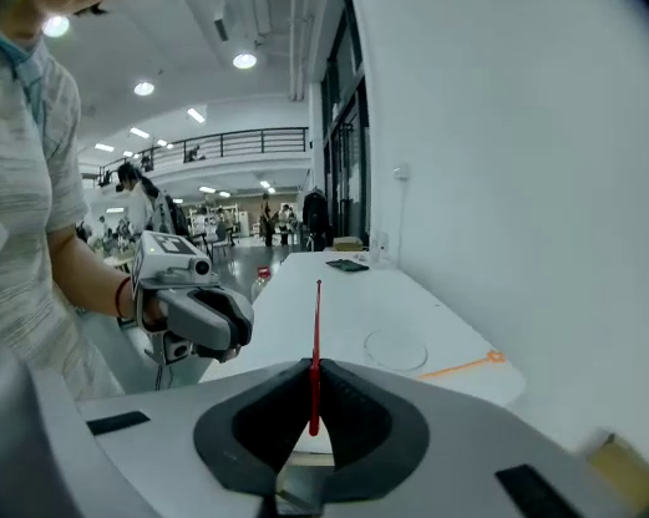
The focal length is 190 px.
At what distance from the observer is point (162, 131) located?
4.42m

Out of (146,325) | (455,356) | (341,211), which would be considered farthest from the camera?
(341,211)

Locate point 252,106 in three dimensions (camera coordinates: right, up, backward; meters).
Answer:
(-2.139, 4.688, -4.632)

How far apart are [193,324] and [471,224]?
2.551ft

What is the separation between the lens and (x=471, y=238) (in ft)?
1.86

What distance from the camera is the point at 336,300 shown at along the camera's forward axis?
59.2 cm

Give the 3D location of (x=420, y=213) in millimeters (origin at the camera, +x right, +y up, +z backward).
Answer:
(466, 222, -854)

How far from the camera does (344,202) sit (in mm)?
3139

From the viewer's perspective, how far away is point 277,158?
5055 mm

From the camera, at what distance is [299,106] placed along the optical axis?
4771 mm

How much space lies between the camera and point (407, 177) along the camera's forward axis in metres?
0.92

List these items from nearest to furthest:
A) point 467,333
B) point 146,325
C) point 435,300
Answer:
point 146,325
point 467,333
point 435,300

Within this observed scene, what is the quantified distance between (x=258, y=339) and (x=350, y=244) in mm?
1180

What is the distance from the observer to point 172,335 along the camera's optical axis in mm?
178

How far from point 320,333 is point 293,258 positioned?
774mm

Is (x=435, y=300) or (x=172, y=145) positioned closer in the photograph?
(x=435, y=300)

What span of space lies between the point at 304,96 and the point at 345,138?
3.56 metres

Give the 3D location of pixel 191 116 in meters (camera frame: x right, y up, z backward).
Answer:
(-4.208, 4.662, -4.421)

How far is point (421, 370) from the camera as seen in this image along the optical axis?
30.1cm

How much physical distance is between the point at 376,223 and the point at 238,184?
18.595 ft

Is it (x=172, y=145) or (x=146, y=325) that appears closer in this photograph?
(x=146, y=325)

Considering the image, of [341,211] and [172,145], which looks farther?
[172,145]

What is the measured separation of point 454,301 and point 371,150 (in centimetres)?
112.7
